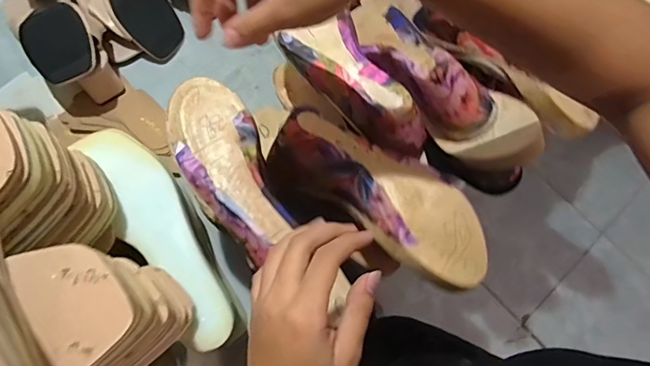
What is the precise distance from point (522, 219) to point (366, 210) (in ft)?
4.02

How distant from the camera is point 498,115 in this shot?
0.45m

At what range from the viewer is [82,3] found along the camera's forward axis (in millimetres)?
644

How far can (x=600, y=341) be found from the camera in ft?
4.28

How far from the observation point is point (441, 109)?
0.44 m

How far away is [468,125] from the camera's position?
17.58 inches

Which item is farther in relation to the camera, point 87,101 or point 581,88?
point 87,101

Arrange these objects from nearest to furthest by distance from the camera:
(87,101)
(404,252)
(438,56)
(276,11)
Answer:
(276,11) → (404,252) → (438,56) → (87,101)

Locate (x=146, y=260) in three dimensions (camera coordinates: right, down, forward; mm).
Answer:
(-168, 73, 425)

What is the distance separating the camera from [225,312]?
416 mm

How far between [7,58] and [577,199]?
153.2 centimetres

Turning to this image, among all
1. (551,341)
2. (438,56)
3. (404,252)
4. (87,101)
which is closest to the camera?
(404,252)

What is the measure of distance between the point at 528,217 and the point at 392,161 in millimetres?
1224

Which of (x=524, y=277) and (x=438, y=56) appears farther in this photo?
(x=524, y=277)

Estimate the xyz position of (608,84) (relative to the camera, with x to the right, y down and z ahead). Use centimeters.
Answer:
(17.2, -6.0, 27.5)

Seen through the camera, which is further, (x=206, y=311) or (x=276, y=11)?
(x=206, y=311)

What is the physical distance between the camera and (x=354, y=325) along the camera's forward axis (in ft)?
0.91

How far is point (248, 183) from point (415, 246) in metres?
0.15

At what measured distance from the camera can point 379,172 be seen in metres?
0.40

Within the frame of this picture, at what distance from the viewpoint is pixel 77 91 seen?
0.65m

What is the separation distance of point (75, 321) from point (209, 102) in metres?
0.23

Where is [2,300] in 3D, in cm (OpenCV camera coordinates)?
(-16.9, 6.2, 23.7)

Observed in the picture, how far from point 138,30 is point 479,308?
1.18 meters
